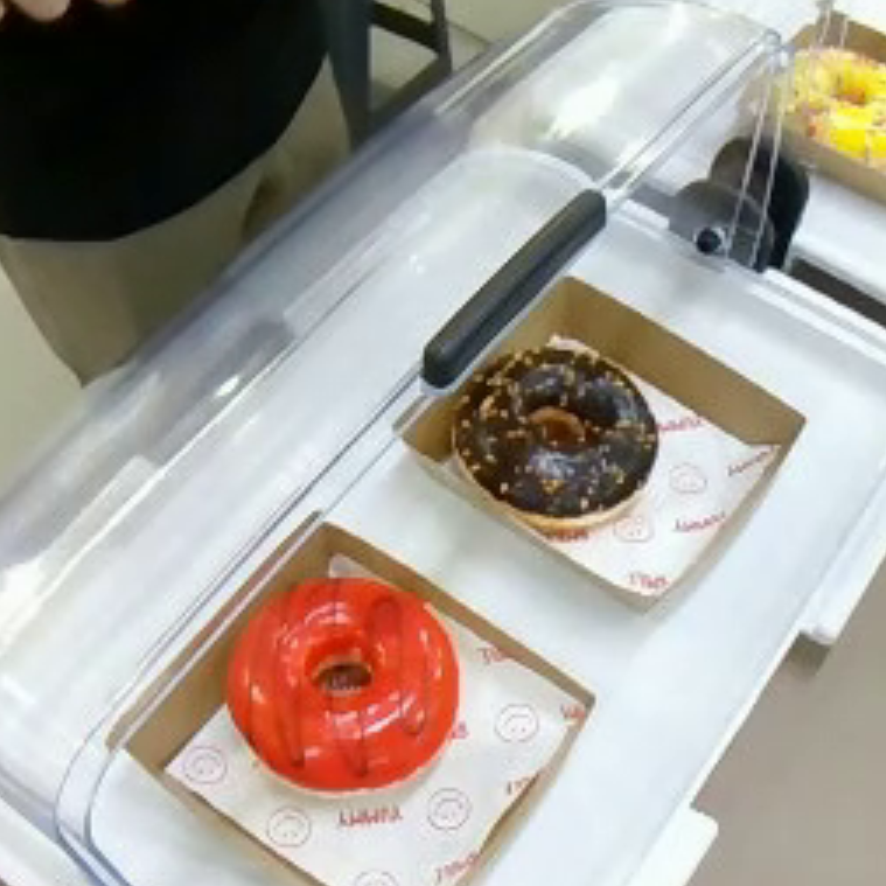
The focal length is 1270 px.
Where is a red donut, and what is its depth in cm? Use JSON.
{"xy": [341, 670], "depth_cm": 50.0}
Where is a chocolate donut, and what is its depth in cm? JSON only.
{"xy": [551, 425], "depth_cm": 56.8}
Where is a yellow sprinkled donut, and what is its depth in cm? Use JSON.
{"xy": [856, 103], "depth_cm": 71.7}
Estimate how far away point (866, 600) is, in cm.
58.0
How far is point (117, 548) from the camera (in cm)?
35.4
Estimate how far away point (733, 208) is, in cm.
60.7
